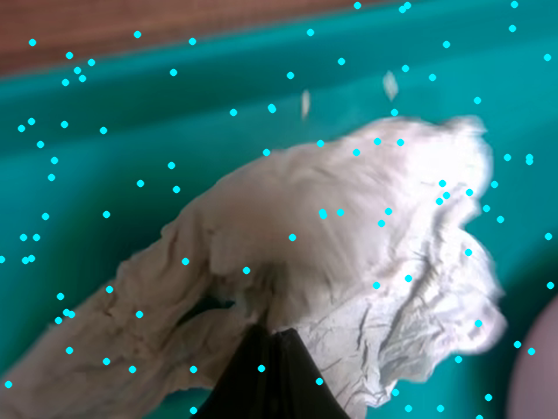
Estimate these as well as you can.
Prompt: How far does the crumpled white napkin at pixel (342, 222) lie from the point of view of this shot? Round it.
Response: 10 cm

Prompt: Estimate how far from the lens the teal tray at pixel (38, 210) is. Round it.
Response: 10 cm

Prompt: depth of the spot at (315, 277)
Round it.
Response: 10 cm

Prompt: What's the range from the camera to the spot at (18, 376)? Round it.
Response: 9 cm

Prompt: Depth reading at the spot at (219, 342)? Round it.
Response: 10 cm

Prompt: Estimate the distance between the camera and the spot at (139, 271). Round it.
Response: 10 cm

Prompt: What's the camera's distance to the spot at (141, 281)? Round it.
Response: 10 cm

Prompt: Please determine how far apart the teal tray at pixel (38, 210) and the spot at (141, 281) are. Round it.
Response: 3 cm

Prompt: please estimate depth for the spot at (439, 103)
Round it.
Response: 12 cm

